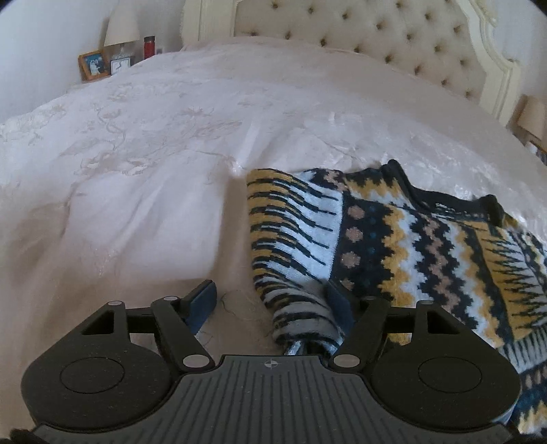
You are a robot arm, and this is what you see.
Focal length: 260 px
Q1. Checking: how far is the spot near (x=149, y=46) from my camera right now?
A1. Around 899 mm.

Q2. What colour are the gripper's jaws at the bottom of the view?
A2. Black

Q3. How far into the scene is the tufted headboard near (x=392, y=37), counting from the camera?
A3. Around 783 mm.

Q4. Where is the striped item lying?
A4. It is lying on the bed.

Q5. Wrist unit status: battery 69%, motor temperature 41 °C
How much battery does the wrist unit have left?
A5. The wrist unit has 69% battery left.

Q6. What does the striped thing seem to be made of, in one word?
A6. Fabric

